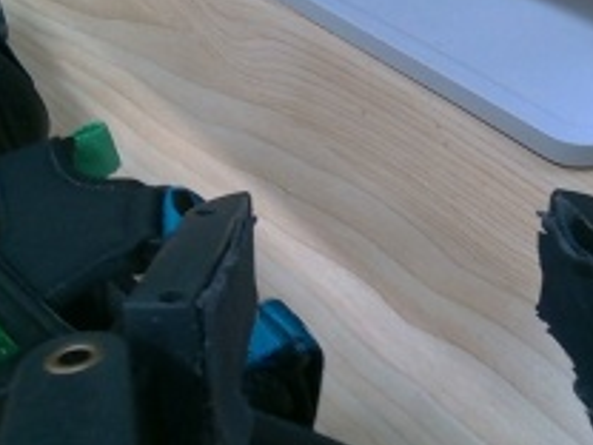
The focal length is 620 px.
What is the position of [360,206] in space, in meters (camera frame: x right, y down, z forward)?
(0.025, -0.006, 0.234)

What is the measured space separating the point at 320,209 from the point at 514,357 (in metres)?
0.088

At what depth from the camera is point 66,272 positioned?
15.4 cm

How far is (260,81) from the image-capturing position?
11.03 inches

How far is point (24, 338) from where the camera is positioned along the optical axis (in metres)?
0.115

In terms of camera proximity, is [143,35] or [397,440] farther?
[143,35]

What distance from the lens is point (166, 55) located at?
0.993 ft

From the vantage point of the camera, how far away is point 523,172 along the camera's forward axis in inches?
8.93

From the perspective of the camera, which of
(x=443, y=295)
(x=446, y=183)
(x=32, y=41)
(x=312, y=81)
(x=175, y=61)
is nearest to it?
(x=443, y=295)

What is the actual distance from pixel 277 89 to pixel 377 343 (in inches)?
4.97

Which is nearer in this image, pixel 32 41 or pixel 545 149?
pixel 545 149

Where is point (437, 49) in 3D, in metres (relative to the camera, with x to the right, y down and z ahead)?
(0.060, -0.073, 0.255)

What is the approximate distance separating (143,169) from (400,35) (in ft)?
0.406

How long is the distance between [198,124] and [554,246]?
0.670 ft

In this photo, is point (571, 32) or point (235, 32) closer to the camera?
point (571, 32)

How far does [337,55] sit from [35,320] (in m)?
0.195

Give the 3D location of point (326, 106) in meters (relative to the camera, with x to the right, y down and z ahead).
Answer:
(0.013, -0.050, 0.264)

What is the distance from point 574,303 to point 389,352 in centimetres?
11.8

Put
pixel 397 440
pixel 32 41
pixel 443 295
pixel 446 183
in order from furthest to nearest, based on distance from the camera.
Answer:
pixel 32 41 → pixel 446 183 → pixel 443 295 → pixel 397 440

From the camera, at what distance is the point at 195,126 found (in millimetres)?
273

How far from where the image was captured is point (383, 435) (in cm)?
19.0

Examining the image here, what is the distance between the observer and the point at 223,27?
1.003ft

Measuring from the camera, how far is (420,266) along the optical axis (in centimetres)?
21.6
